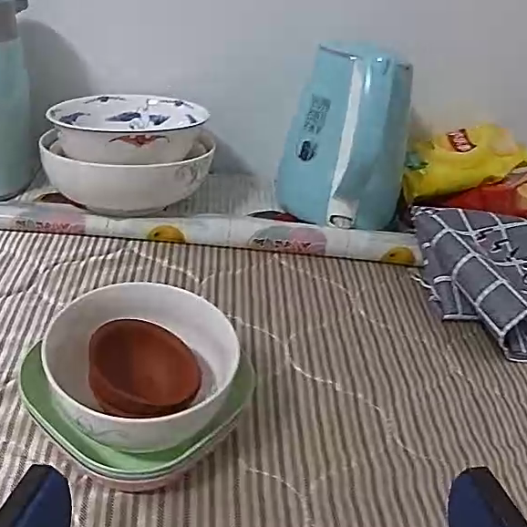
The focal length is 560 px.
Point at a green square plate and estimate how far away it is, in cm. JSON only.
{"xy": [104, 461], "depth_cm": 32.1}
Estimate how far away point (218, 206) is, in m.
0.643
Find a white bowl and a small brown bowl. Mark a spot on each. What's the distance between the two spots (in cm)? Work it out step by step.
White bowl: at (175, 309), depth: about 37.8 cm
Small brown bowl: at (144, 371), depth: about 34.9 cm
Difference across the image: about 4.3 cm
Depth difference = 37.8 - 34.9 = 2.9 cm
Straight-line distance = sqrt(difference across the image^2 + depth difference^2) = sqrt(4.3^2 + 2.9^2) = 5.2 cm
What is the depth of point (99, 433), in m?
0.305
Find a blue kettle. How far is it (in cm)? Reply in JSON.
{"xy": [342, 160], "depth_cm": 56.0}
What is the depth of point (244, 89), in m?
0.662
